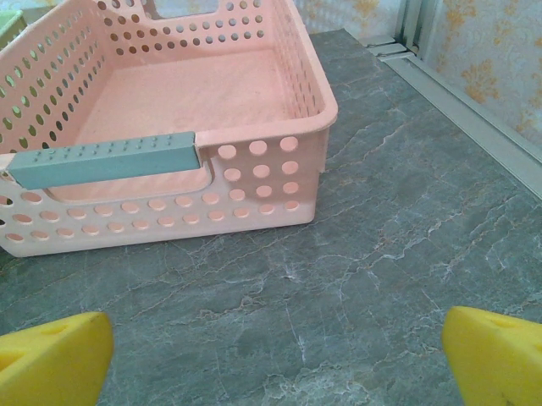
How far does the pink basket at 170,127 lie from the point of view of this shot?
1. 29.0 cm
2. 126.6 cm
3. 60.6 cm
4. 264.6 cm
1.
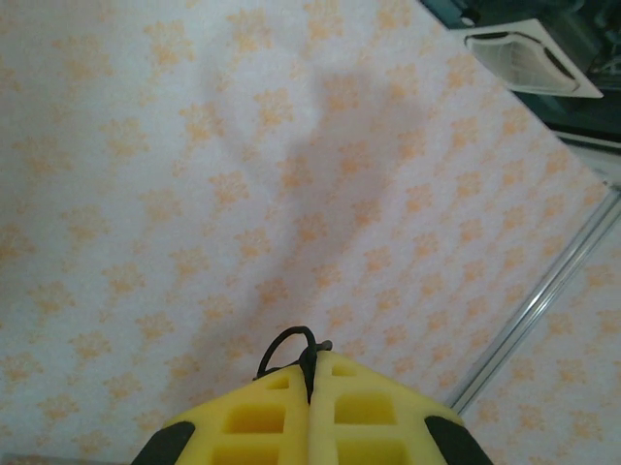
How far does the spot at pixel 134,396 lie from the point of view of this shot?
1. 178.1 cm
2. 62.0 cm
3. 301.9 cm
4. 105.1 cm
2.
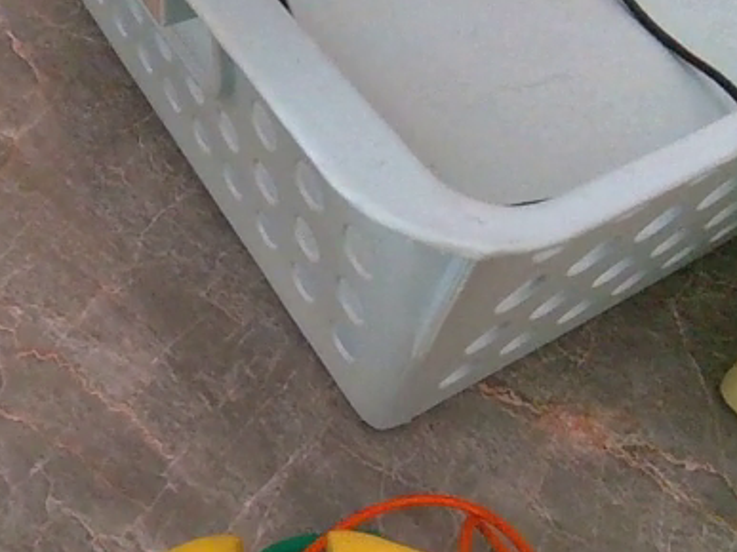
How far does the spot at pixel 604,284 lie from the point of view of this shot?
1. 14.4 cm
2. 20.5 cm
1.
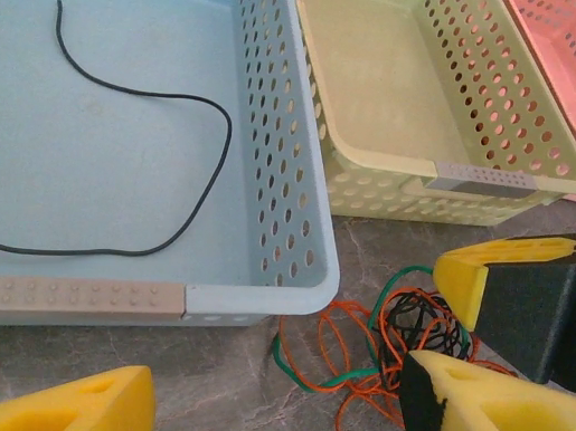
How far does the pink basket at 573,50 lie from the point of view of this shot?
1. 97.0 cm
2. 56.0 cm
2.
